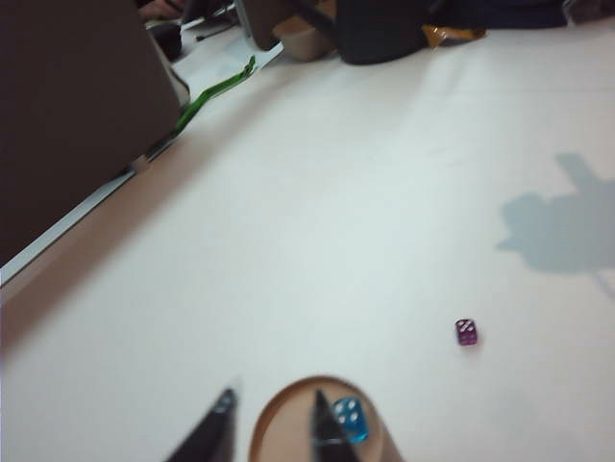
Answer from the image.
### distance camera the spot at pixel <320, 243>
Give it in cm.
39.3 cm.

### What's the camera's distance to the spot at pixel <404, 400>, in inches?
10.5 in.

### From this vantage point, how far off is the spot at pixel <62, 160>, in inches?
19.4 in.

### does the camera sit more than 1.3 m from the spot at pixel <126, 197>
Nope.

